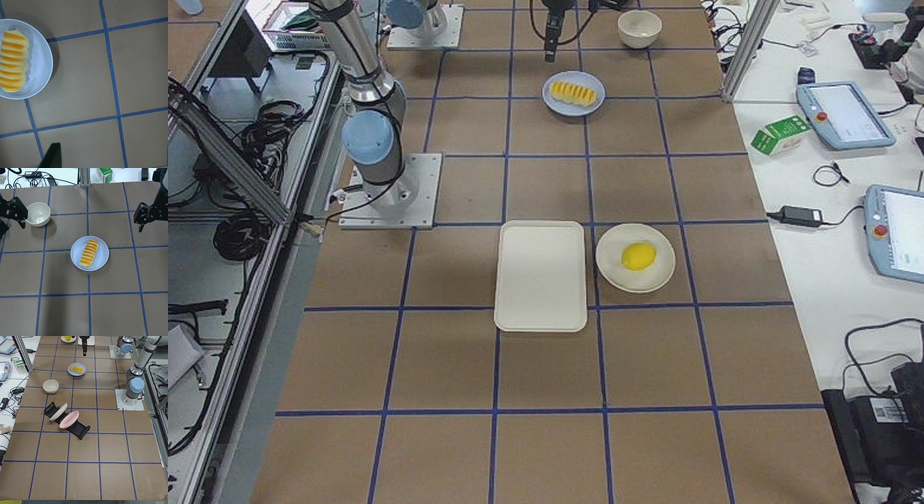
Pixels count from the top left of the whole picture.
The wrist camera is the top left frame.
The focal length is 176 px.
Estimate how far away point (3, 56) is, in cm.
41.5
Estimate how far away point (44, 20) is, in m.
0.440
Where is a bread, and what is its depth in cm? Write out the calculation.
Location: (13, 60)
Edges: (11, 92), (16, 29)
Size in the image = √((16 - 11)² + (92 - 29)²) = 63 px
Actual size ≈ 15.7 cm
Distance = focal length · actual size / size in the image = 176 · 15.7 / 63 = 43.9 cm
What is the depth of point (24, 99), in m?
0.489
